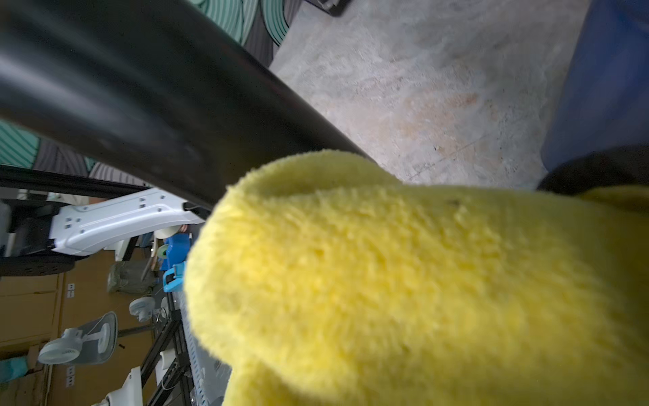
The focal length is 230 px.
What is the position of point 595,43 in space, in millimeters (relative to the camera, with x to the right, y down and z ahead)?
(111, -62, 95)

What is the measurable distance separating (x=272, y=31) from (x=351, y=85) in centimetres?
32.6

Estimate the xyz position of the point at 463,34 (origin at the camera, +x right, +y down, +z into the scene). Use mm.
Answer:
(169, -198, 289)

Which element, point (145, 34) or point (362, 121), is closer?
point (145, 34)

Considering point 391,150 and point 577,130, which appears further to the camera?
point 391,150

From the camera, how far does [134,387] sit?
0.709 meters

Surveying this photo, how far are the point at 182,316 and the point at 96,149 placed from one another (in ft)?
2.466

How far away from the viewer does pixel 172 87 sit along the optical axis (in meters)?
0.069

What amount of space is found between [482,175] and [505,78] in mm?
105

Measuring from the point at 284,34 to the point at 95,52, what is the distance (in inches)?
25.03

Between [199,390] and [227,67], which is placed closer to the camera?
[227,67]

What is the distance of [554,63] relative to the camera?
0.230 metres

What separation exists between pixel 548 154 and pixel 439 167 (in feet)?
0.326

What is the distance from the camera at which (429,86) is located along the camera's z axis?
307 millimetres

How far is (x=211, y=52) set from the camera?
7.3 centimetres

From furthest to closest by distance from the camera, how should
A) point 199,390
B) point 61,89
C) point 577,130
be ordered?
point 199,390 > point 577,130 > point 61,89

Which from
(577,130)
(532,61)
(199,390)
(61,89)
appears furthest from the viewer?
(199,390)

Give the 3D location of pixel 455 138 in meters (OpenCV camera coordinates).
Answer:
(0.152, -0.070, 0.278)

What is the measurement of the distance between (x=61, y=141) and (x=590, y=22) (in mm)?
205

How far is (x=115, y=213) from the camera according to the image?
1.133 feet

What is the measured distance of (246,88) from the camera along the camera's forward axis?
0.256 ft

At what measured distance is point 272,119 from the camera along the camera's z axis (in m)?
0.082

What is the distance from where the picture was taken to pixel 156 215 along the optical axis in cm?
34.5
